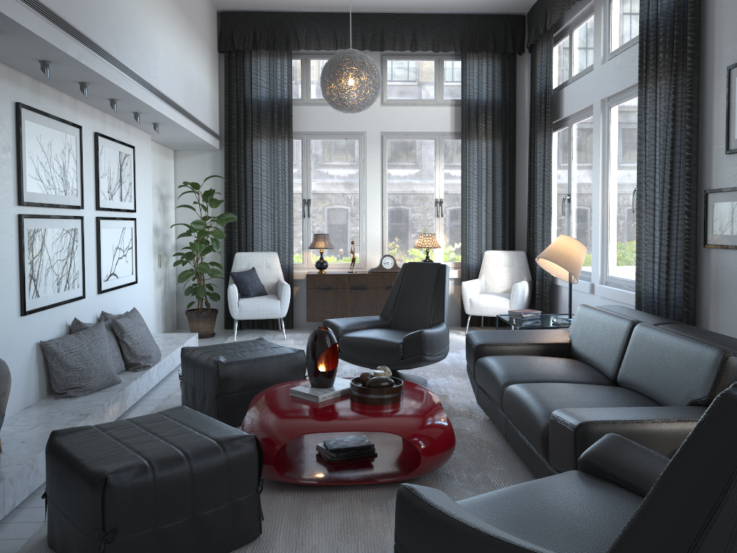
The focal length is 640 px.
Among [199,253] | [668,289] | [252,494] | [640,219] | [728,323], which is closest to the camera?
[252,494]

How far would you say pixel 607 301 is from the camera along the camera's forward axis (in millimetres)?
4975

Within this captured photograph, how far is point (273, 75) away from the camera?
6600 mm

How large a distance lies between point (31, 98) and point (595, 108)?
408 centimetres

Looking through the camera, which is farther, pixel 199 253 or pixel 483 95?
pixel 483 95

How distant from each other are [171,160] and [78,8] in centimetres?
364

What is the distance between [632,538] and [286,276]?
571 cm

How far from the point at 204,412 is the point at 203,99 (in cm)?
336

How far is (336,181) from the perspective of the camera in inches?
269

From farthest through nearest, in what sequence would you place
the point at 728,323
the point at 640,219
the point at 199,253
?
the point at 199,253 → the point at 640,219 → the point at 728,323

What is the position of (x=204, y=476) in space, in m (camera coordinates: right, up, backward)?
(-0.53, -0.72, -2.05)

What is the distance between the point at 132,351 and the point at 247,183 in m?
2.84

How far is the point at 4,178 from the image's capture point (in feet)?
10.2

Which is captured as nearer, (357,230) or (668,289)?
(668,289)

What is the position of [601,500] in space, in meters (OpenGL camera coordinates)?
(0.62, -0.66, -1.68)

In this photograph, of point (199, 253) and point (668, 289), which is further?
point (199, 253)

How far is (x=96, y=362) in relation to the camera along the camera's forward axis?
3.65 metres

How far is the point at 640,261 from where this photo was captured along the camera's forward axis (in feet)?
13.8

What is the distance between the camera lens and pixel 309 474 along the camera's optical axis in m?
2.76

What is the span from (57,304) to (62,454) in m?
1.78

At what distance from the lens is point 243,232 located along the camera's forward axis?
6.64 m

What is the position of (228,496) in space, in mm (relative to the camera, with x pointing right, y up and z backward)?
(-464, -813, -2113)

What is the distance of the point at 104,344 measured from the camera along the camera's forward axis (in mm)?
3776
